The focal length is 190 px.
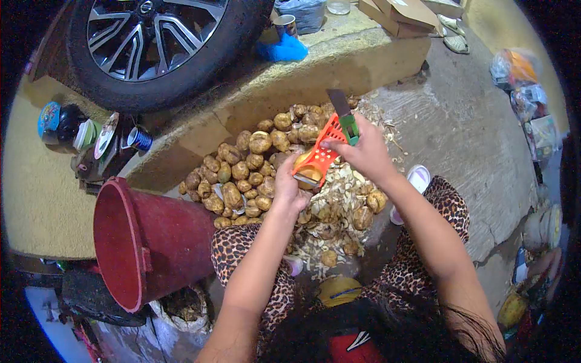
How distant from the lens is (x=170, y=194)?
0.876m

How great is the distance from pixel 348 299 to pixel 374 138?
0.392 meters

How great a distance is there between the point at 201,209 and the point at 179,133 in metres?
0.318

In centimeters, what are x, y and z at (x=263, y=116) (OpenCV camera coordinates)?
(-10.1, -25.0, 69.6)

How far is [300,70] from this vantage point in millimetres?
540

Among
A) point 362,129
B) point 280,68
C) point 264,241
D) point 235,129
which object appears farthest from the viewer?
point 235,129

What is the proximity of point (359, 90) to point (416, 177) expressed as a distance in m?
0.455

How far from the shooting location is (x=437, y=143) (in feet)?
2.078

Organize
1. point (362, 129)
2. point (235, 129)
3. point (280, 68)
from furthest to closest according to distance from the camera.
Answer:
point (235, 129), point (280, 68), point (362, 129)

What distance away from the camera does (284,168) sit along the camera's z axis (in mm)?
318

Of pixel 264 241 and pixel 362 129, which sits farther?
pixel 264 241

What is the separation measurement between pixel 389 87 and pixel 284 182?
0.807 meters

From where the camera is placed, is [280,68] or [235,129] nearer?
[280,68]

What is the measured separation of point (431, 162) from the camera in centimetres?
63.9

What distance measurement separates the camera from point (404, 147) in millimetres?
690

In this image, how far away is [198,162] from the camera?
0.800 m

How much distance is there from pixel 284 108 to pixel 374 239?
2.126 feet

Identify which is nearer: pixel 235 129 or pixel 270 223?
pixel 270 223

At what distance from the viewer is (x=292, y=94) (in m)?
0.648

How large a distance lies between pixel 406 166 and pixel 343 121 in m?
0.627

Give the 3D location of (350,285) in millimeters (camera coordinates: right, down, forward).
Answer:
(224, 383, 578)

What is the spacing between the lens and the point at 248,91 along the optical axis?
0.556 m

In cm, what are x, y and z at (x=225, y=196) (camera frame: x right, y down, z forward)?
(-25.5, 6.6, 71.7)
